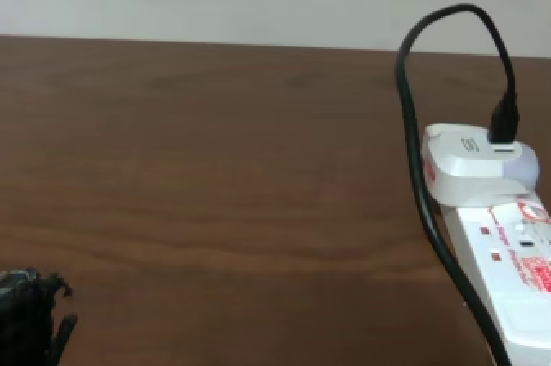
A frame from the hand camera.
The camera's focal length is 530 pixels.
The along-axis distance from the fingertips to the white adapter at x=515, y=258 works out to 0.173 m.
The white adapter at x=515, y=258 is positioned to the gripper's right.
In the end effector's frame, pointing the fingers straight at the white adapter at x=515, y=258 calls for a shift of 0.119 m to the right and 0.125 m down.
